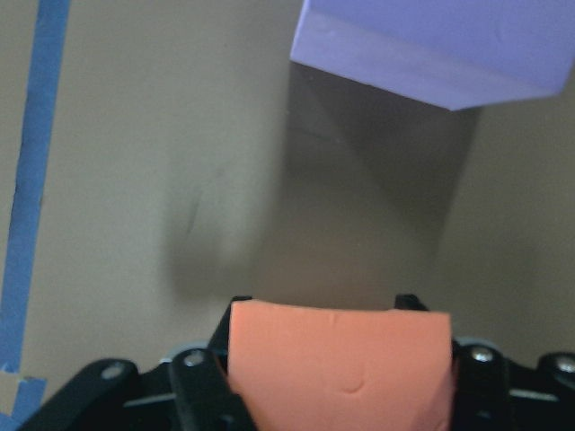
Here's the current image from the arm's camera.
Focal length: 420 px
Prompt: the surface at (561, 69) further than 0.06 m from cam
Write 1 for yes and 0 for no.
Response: 1

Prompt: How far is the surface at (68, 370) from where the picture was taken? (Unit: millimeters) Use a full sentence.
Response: The surface at (68, 370) is at a depth of 166 mm.

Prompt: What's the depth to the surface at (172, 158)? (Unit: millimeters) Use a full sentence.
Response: In this image, the depth of the surface at (172, 158) is roughly 154 mm.

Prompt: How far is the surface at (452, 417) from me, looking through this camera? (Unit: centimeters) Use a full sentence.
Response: The estimated depth of the surface at (452, 417) from the camera is 8.2 cm.

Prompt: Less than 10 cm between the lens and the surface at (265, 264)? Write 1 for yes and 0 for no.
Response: 0

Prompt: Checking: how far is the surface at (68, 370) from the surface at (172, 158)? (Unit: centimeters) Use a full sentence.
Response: The surface at (68, 370) and the surface at (172, 158) are 9.4 cm apart.

